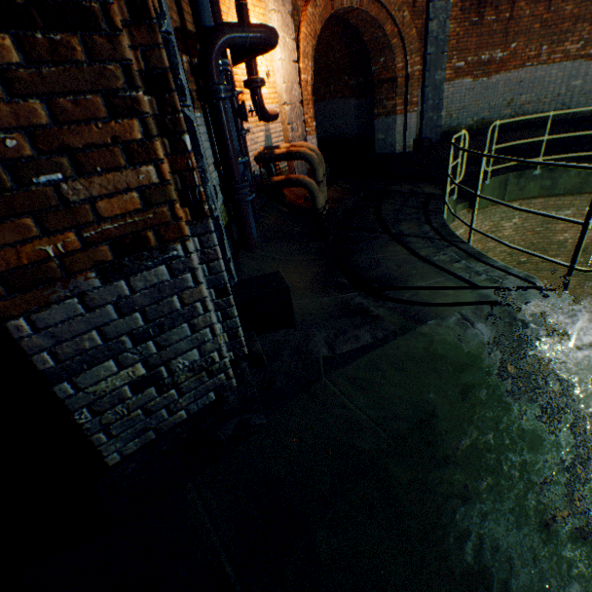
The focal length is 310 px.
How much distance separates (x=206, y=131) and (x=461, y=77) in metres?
9.43

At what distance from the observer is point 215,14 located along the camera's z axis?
3911 millimetres

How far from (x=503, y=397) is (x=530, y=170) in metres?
7.65

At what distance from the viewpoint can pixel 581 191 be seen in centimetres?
772

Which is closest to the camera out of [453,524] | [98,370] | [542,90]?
[98,370]

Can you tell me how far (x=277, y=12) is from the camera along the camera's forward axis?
584 centimetres

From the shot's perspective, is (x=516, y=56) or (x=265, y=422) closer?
(x=265, y=422)

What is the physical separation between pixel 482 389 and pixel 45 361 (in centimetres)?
296

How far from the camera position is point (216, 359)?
202cm

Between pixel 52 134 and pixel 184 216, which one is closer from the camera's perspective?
pixel 52 134

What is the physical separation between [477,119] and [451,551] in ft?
39.7

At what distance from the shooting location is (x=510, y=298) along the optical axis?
10.7 ft

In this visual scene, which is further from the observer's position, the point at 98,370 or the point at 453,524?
the point at 453,524

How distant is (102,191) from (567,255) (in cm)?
1144

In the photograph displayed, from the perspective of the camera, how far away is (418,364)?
2717 mm

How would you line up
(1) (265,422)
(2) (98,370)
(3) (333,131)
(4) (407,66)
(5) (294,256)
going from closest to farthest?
(2) (98,370), (1) (265,422), (5) (294,256), (4) (407,66), (3) (333,131)

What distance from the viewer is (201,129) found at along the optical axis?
3830 millimetres

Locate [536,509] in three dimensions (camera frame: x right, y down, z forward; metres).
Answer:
(1.41, 1.26, 1.83)

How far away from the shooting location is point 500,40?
8.98m

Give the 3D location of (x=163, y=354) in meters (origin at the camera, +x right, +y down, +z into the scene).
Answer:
(-0.75, 0.33, 1.78)

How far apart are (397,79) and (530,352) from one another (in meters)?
9.24

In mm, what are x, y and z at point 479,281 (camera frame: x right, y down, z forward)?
(2144, -164, 3600)

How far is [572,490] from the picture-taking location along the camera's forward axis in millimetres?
1884
